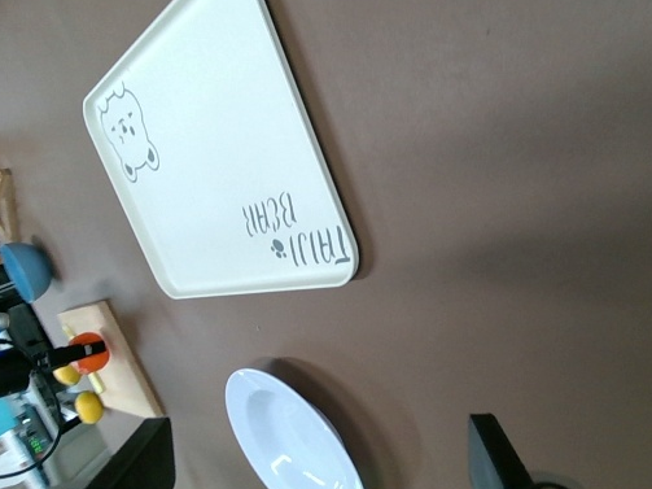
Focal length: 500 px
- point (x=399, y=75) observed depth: 0.31 m
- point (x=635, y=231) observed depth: 0.24 m
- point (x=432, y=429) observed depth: 0.42 m
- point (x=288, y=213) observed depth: 0.44 m
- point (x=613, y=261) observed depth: 0.26 m
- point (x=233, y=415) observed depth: 0.61 m
